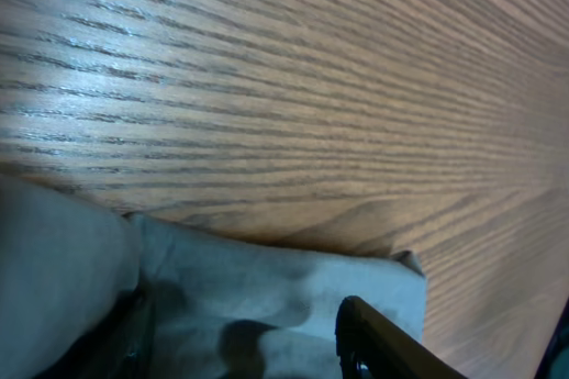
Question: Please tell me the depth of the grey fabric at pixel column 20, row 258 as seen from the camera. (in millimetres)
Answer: 65

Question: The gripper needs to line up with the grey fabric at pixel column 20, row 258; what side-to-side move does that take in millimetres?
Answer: 41 to the left

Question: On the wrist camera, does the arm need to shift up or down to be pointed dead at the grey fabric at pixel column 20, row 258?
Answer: up

